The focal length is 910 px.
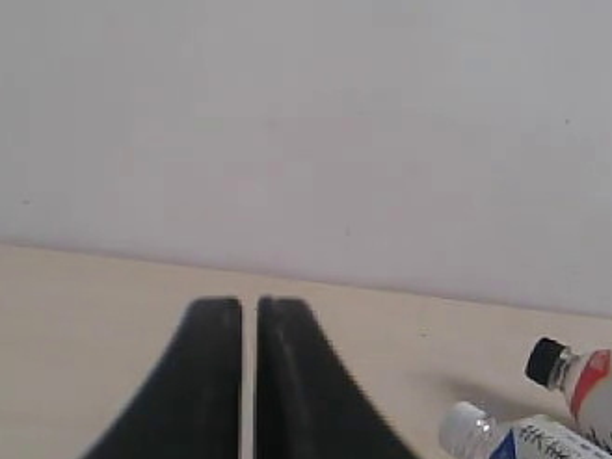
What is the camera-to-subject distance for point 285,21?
64.7 centimetres

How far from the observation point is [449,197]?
0.74 metres

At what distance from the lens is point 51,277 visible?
654 mm

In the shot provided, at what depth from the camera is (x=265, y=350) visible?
0.10 metres

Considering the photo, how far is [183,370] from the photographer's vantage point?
9.6 cm

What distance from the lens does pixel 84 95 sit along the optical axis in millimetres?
646

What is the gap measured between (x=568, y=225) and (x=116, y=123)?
376 mm

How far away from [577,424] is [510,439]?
125 mm

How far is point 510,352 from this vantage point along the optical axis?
2.340 feet

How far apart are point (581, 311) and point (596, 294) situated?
0.063ft

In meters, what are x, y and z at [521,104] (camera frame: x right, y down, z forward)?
(0.166, -0.096, 0.711)

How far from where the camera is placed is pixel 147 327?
0.62 m

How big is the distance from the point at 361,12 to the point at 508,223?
22.1 cm

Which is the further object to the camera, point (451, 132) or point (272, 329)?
point (451, 132)

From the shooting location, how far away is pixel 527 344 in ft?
2.41

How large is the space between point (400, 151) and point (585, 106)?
0.15 meters

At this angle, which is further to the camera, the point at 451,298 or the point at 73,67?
the point at 451,298

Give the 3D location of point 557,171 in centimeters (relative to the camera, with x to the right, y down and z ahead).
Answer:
(19.9, -4.7, 74.4)

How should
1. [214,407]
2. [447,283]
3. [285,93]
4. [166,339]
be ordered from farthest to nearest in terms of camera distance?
[447,283] > [285,93] > [166,339] > [214,407]

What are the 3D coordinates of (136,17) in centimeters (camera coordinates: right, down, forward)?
(-11.9, -14.9, 62.7)

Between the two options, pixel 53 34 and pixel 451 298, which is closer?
pixel 53 34

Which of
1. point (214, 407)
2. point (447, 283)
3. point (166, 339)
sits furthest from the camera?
point (447, 283)

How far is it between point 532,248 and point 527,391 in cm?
14.9
